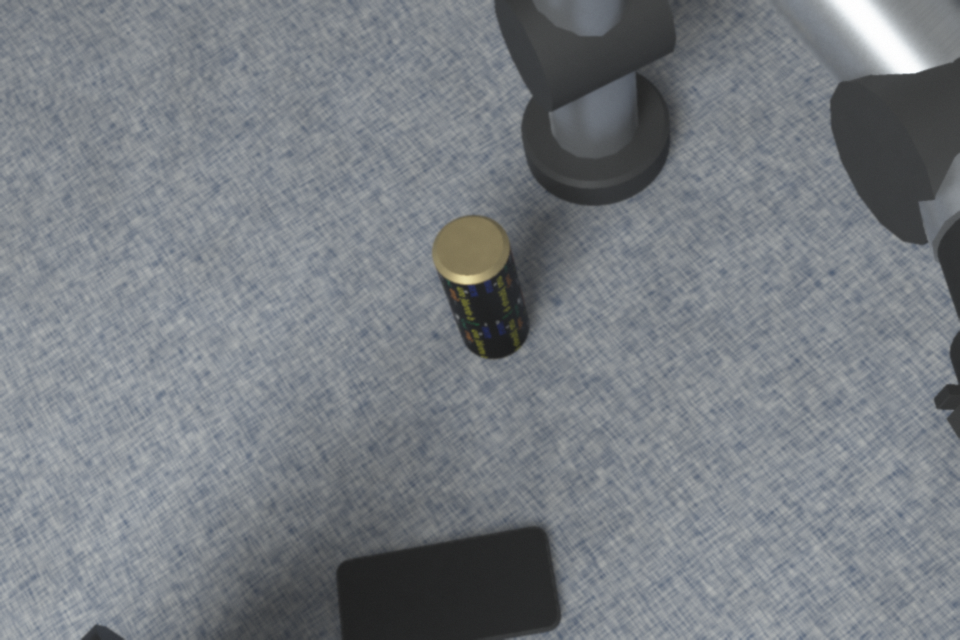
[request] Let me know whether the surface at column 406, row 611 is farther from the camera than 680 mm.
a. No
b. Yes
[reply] b.
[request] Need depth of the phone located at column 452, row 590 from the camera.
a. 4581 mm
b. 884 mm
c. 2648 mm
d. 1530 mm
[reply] b.
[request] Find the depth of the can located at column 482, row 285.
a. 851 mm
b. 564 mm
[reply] a.
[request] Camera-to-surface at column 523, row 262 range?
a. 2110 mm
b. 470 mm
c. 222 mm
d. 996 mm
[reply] d.
